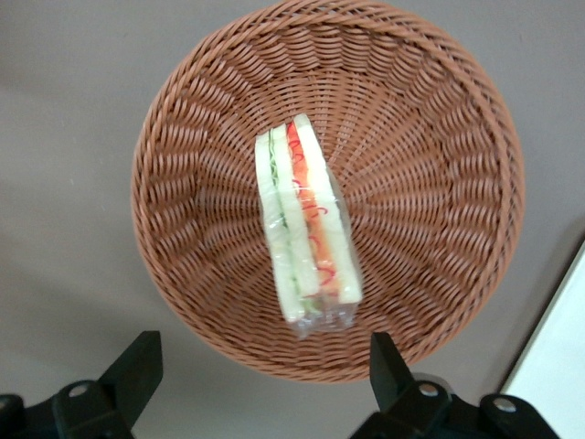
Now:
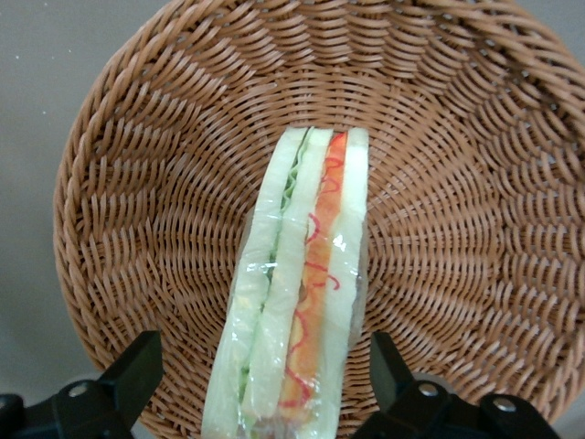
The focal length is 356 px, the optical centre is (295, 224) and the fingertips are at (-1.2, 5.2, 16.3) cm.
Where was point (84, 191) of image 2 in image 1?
[155, 239]
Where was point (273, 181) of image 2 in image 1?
[263, 173]
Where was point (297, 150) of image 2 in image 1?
[268, 147]
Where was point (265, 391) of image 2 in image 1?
[309, 282]
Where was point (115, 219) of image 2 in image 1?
[180, 249]
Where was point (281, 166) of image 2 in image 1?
[263, 162]
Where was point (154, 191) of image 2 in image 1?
[195, 221]
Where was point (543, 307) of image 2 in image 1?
[478, 218]
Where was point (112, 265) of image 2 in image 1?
[193, 280]
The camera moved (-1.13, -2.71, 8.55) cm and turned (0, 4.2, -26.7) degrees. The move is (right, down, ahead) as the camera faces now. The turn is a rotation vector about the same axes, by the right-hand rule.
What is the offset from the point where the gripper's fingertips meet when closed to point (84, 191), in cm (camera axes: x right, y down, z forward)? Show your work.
Match in image 1: (155, 239)
Lens distortion: small
With the camera's turn undone = (155, 239) rotated by (0, -4.2, 26.7) degrees = (133, 167)
Shift in x = 133 - 84 = 49 px
Pixels from centre = 133 - 295 = -162 px
Depth = (focal length * move right - pixels from centre * move ahead) / shift = (356 * (-1.13) - (-162) * 8.55) / 49 = (-402.28 - (-1385.1)) / 49 = 982.82 / 49 = 20.1 cm
Right of the camera = (x - centre x) * depth / focal length = (84 - 295) * 20.1 / 356 = -11.9 cm
Down from the camera = (y - centre y) * depth / focal length = (191 - 224) * 20.1 / 356 = -1.9 cm
Offset = (right, down, depth) - fingertips = (-11.9, -1.9, 20.1) - (-1.2, 5.2, 16.3) = (-10.7, -7.1, 3.8) cm
Is that point where the fingertips would close? no
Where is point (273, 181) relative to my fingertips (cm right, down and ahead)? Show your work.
Match in image 1: (263, 173)
Lens distortion: small
With the camera's turn undone = (263, 173) rotated by (0, -4.2, 26.7) degrees = (264, 158)
Shift in y = 158 - 181 = -23 px
Pixels from centre = 158 - 224 = -66 px
Depth = (focal length * move down - pixels from centre * move ahead) / shift = (356 * (-2.71) - (-66) * 8.55) / (-23) = (-964.76 - (-564.3)) / (-23) = -400.46 / (-23) = 17.4 cm
Right of the camera = (x - centre x) * depth / focal length = (273 - 295) * 17.4 / 356 = -1.1 cm
Down from the camera = (y - centre y) * depth / focal length = (181 - 224) * 17.4 / 356 = -2.1 cm
Offset = (right, down, depth) - fingertips = (-1.1, -2.1, 17.4) - (-1.2, 5.2, 16.3) = (0.1, -7.3, 1.1) cm
Is that point where the fingertips would close? no
